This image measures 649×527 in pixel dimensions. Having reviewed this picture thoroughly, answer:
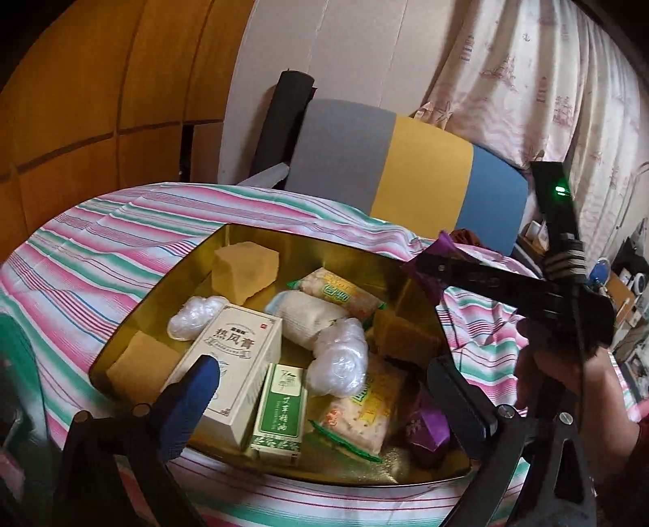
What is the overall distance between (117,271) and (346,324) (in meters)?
0.31

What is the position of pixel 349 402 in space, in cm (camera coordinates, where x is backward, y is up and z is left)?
(-17.2, -8.9, -2.1)

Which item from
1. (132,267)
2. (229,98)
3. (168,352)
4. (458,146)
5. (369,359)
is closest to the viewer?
(168,352)

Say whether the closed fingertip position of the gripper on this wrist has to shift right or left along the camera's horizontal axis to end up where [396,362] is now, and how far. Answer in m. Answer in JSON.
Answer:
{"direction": "right", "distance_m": 0.070}

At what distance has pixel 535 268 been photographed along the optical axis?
79.0 cm

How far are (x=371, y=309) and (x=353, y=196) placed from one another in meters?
0.79

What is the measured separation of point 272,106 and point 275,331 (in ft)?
3.80

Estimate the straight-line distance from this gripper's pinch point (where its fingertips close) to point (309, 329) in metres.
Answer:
0.08

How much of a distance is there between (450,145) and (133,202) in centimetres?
114.5

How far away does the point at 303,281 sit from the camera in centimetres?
30.2

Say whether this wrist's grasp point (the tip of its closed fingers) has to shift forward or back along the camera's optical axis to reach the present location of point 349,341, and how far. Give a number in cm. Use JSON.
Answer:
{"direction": "forward", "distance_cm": 5.0}

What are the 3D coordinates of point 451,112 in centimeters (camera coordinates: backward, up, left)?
(-86.3, 82.4, -61.9)

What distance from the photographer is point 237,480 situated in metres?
0.13

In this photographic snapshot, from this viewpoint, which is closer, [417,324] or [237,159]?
[417,324]

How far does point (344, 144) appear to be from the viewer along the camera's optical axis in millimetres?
899

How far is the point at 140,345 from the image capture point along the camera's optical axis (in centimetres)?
15.8

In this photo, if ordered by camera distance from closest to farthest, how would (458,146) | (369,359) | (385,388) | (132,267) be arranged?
(385,388) → (369,359) → (132,267) → (458,146)

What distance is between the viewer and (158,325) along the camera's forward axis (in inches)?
7.94

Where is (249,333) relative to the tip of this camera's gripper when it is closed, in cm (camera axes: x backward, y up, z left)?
(-4.2, -0.1, 5.2)

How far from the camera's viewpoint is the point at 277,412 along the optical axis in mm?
145

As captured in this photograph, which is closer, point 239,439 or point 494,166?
point 239,439

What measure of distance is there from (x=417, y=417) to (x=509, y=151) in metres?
1.29

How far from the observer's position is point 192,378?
82mm

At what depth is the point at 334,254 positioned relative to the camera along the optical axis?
33.5 cm

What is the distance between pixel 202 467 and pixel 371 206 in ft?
3.27

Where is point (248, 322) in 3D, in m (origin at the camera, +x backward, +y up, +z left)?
(-0.181, -0.029, 0.056)
